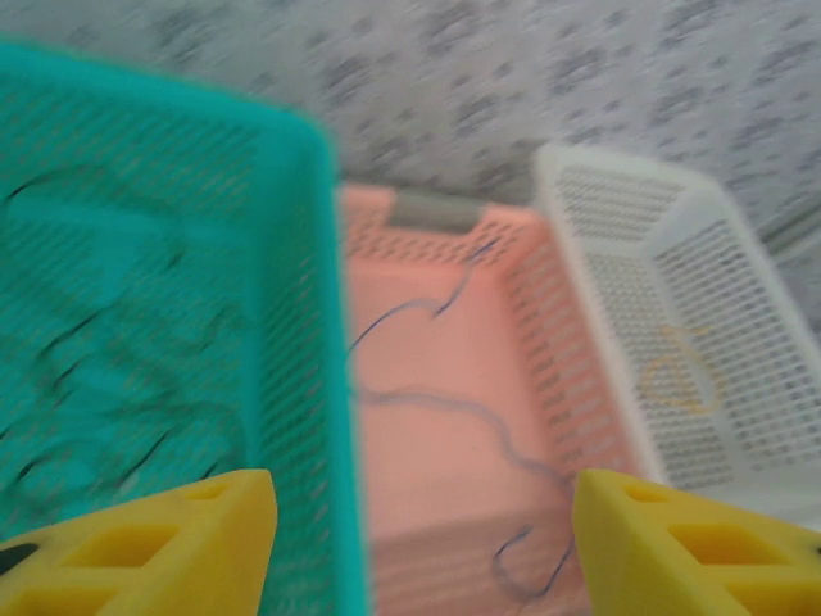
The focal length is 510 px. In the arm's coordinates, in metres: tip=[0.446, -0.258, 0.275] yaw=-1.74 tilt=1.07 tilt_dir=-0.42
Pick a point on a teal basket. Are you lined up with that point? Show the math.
Teal basket: at (172, 343)
Going straight down, the gripper lands at: (242, 586)
Offset right in the image ≈ -0.072 m
Offset up in the image ≈ 0.141 m
Image right, in the arm's axes = (cos(yaw), sin(yaw)) = (cos(-1.74), sin(-1.74)) = (-0.168, -0.986)
Image up, in the arm's axes = (-sin(yaw), cos(yaw)) = (0.986, -0.168)
Move = offset right × image right + offset up × image up = -0.072 × (-0.168, -0.986) + 0.141 × (0.986, -0.168) = (0.151, 0.047) m
New position = tip + move = (0.446, -0.258) + (0.151, 0.047) = (0.597, -0.211) m
Distance to move = √(0.151² + 0.047²) = 0.158 m
Lined up (within 0.02 m)? 0.158 ≥ 0.02, so no
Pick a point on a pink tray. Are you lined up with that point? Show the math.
Pink tray: at (511, 349)
Going straight down, the gripper lands at: (242, 586)
Offset right in the image ≈ 0.195 m
Offset up in the image ≈ 0.193 m
Image right, in the arm's axes = (cos(yaw), sin(yaw)) = (cos(-1.74), sin(-1.74)) = (-0.168, -0.986)
Image up, in the arm's axes = (-sin(yaw), cos(yaw)) = (0.986, -0.168)
Move = offset right × image right + offset up × image up = 0.195 × (-0.168, -0.986) + 0.193 × (0.986, -0.168) = (0.158, -0.225) m
New position = tip + move = (0.446, -0.258) + (0.158, -0.225) = (0.604, -0.483) m
Distance to move = √(0.158² + (-0.225)²) = 0.275 m
Lined up (within 0.02 m)? 0.275 ≥ 0.02, so no
